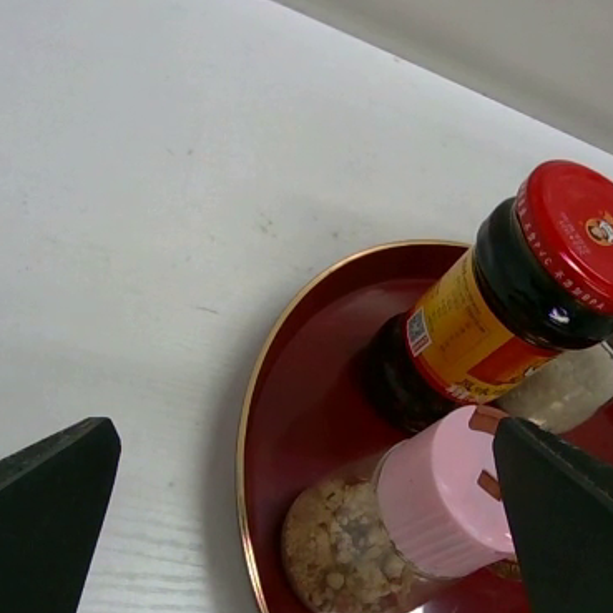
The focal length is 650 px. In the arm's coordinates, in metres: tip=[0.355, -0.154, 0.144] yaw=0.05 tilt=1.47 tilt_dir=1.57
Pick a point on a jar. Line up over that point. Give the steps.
Jar: pixel (565, 261)
Where the gripper would land: (160, 570)
Gap right in the image ≈ 0.090 m
Gap up in the image ≈ 0.078 m
Image right, in the arm's axes = (cos(yaw), sin(yaw)) = (cos(0.05), sin(0.05)) = (0.999, 0.050)
Image up, in the arm's axes = (-sin(yaw), cos(yaw)) = (-0.050, 0.999)
Move = gap right × image right + gap up × image up = 0.090 × (0.999, 0.050) + 0.078 × (-0.050, 0.999) = (0.086, 0.082) m
Target = tip + move = (0.355, -0.154) + (0.086, 0.082) = (0.441, -0.072) m
Length of the move = √(0.086² + 0.082²) = 0.119 m
Lined up to begin with (within 0.02 m)? 0.119 ≥ 0.02, so no
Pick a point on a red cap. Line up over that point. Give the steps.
Red cap: pixel (588, 235)
Where the gripper would land: (160, 570)
Gap right in the image ≈ 0.102 m
Gap up in the image ≈ 0.093 m
Image right, in the arm's axes = (cos(yaw), sin(yaw)) = (cos(0.05), sin(0.05)) = (0.999, 0.050)
Image up, in the arm's axes = (-sin(yaw), cos(yaw)) = (-0.050, 0.999)
Move = gap right × image right + gap up × image up = 0.102 × (0.999, 0.050) + 0.093 × (-0.050, 0.999) = (0.097, 0.098) m
Target = tip + move = (0.355, -0.154) + (0.097, 0.098) = (0.452, -0.056) m
Length of the move = √(0.097² + 0.098²) = 0.138 m
Lined up to begin with (within 0.02 m)? 0.138 ≥ 0.02, so no
